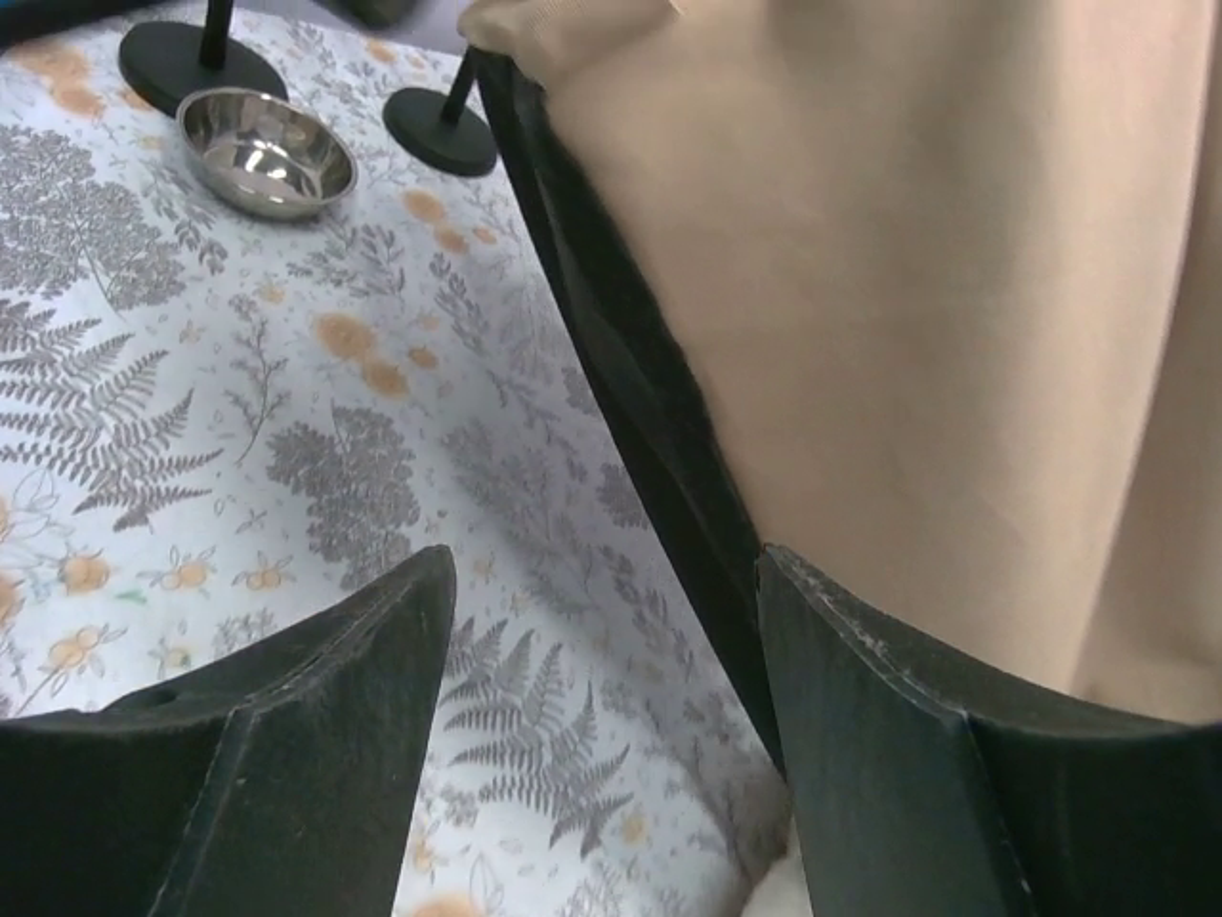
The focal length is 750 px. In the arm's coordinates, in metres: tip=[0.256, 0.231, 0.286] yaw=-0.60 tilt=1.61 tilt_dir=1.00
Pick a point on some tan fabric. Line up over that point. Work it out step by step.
Tan fabric: at (917, 287)
Spot straight below the gripper: (289, 877)
Error right in the image ≈ 0.072 m
Error up in the image ≈ 0.090 m
Image right, in the arm's axes = (cos(yaw), sin(yaw)) = (cos(-0.60), sin(-0.60)) = (0.825, -0.565)
Image up, in the arm's axes = (-sin(yaw), cos(yaw)) = (0.565, 0.825)
Move = error right × image right + error up × image up = 0.072 × (0.825, -0.565) + 0.090 × (0.565, 0.825) = (0.110, 0.034) m
Goal = tip + move = (0.256, 0.231) + (0.110, 0.034) = (0.366, 0.265) m
Distance to move = √(0.110² + 0.034²) = 0.115 m
Lined up before moving (within 0.02 m)? 0.115 ≥ 0.02, so no
